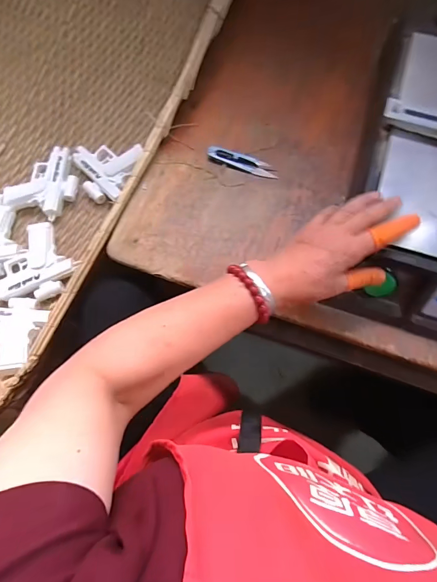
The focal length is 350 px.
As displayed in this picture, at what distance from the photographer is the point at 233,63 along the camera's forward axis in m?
0.575

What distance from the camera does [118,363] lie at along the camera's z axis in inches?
11.41

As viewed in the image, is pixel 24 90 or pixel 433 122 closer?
pixel 433 122

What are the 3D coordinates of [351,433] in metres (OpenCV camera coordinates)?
(0.293, 0.314, 0.776)

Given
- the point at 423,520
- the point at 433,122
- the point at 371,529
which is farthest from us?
the point at 433,122

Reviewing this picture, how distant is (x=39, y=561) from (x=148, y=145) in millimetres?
467

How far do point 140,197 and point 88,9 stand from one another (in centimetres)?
55.7

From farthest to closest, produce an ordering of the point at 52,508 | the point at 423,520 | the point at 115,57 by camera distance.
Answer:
the point at 115,57
the point at 423,520
the point at 52,508

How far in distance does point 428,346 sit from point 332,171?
26.8 centimetres

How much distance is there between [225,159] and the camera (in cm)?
51.0

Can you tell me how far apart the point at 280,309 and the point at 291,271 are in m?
0.101

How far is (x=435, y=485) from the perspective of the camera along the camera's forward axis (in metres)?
0.556

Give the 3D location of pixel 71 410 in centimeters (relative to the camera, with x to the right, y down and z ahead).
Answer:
(-10.1, 8.2, 24.1)

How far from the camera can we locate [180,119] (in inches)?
21.12

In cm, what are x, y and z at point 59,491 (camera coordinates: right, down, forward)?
(-8.1, 10.2, 17.8)

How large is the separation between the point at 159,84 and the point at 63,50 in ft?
0.761

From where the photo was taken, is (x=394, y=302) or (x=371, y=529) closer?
(x=371, y=529)

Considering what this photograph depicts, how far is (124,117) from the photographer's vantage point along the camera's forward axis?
0.707 meters

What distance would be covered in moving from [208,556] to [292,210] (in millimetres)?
415

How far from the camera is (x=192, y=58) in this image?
503 mm

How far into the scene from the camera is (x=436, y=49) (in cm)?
46.4

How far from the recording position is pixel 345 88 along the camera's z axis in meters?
0.553
